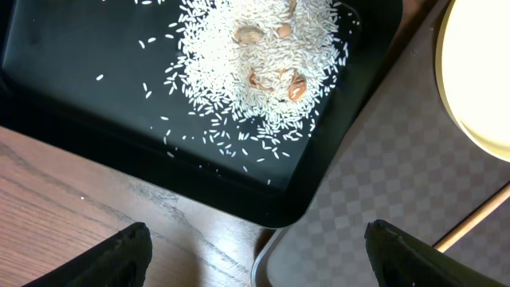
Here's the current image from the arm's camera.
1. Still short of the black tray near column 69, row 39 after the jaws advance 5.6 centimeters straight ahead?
yes
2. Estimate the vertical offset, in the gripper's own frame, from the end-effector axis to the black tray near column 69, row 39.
Up by 5.8 centimeters
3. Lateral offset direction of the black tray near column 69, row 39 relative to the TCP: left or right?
Left!
